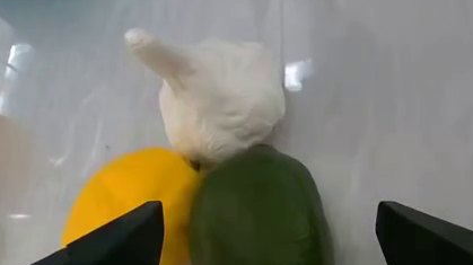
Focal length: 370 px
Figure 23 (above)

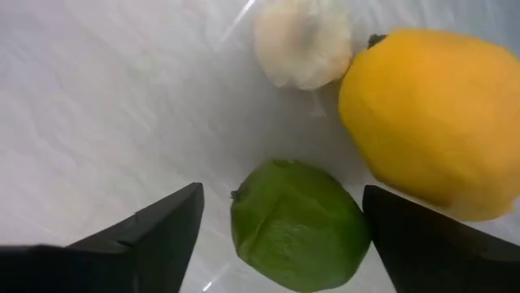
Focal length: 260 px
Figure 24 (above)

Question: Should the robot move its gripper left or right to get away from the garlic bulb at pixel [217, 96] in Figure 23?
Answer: right

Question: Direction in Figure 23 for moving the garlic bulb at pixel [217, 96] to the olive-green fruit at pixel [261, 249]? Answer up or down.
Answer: down

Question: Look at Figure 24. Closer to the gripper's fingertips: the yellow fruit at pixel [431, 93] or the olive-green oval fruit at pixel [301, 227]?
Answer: the olive-green oval fruit

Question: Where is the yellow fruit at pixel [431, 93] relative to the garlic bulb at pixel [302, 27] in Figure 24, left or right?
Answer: right

